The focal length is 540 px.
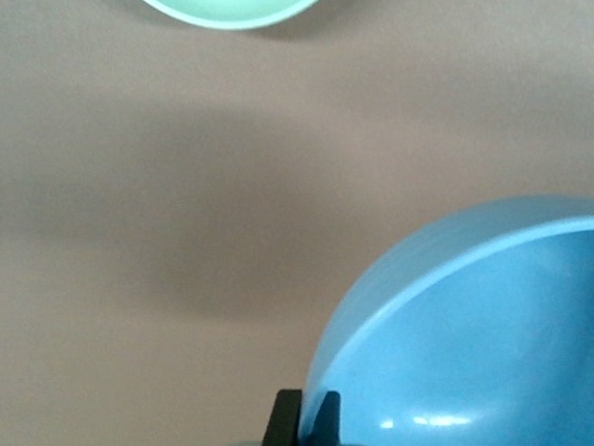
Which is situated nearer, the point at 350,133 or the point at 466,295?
the point at 466,295

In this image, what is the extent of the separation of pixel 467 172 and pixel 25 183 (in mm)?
271

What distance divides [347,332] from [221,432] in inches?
12.48

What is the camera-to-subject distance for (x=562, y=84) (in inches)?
12.41

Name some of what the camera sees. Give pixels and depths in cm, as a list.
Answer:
- blue bowl (561, 372): 18.2 cm

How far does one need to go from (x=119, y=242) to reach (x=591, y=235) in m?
0.28

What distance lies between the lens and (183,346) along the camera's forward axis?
0.38 meters

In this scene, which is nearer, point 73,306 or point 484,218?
point 484,218

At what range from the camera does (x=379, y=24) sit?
1.003ft

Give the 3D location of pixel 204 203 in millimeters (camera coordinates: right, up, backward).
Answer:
(-57, 12, -344)

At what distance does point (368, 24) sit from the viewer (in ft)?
1.00

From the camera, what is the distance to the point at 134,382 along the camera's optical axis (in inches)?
15.36

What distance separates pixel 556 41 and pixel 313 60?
0.14m

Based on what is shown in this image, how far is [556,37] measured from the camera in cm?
30.6

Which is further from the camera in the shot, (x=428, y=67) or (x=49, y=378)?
(x=49, y=378)

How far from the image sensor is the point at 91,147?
0.33 meters

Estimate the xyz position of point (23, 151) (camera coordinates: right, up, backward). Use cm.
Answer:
(-16.1, 4.2, -33.4)

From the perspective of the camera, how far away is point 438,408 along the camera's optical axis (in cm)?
19.1
